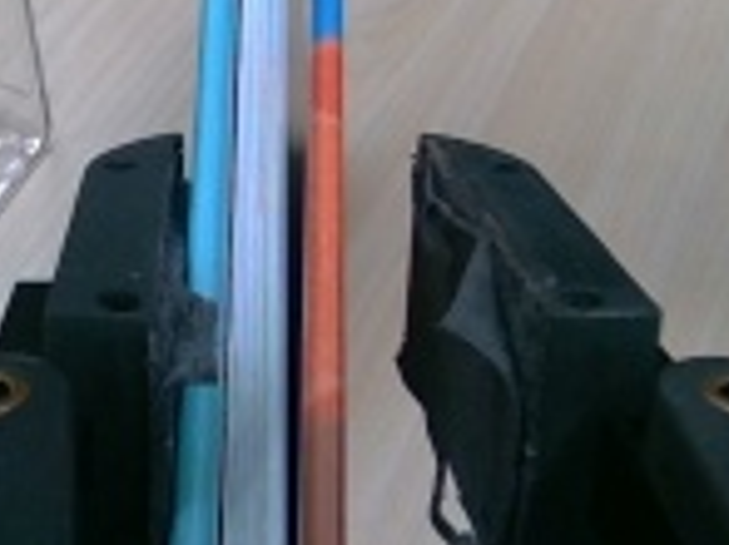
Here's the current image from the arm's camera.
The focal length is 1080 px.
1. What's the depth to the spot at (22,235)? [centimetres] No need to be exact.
The spot at (22,235) lies at roughly 37 cm from the camera.
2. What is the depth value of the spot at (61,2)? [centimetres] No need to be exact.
From where the picture was taken, the spot at (61,2) is about 43 cm away.
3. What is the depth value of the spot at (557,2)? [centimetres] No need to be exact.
The camera sees the spot at (557,2) at a depth of 46 cm.
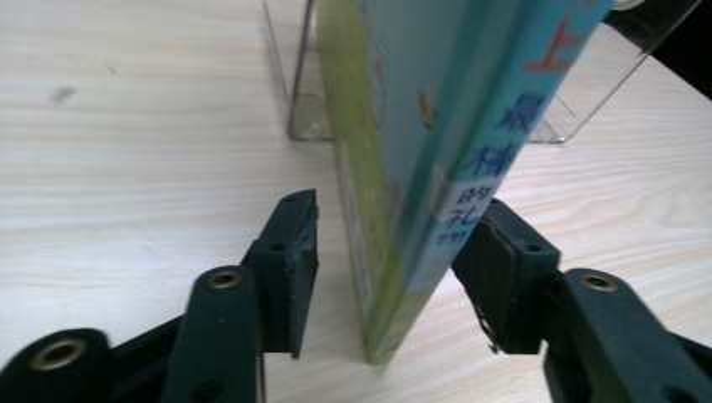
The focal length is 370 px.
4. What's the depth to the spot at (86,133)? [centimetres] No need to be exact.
The spot at (86,133) lies at roughly 19 cm from the camera.
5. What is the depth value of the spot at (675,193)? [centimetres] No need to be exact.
From where the picture was taken, the spot at (675,193) is about 31 cm away.
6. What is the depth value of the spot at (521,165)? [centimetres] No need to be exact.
The camera sees the spot at (521,165) at a depth of 28 cm.
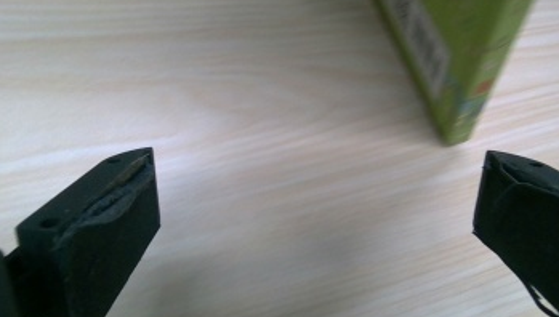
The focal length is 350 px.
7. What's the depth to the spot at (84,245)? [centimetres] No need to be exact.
The spot at (84,245) lies at roughly 6 cm from the camera.
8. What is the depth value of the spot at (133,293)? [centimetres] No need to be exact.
From where the picture was taken, the spot at (133,293) is about 11 cm away.
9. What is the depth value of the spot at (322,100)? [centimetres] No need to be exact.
The camera sees the spot at (322,100) at a depth of 16 cm.
